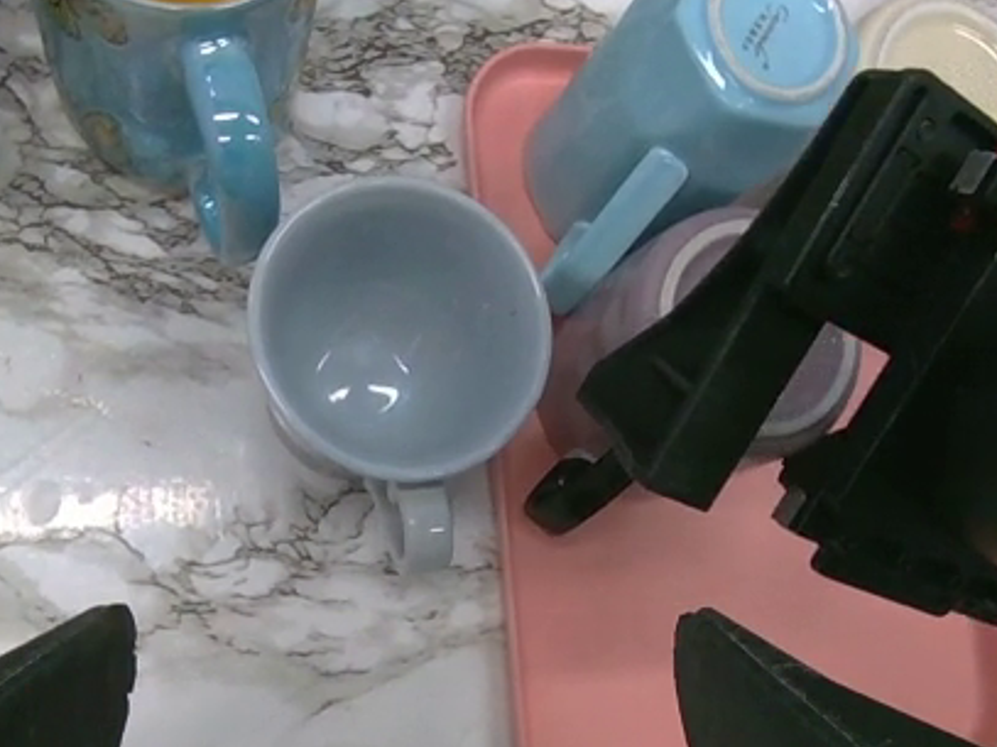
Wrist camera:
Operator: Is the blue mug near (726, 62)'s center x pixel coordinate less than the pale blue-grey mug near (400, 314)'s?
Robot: no
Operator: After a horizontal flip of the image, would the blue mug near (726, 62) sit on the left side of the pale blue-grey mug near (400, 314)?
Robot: yes
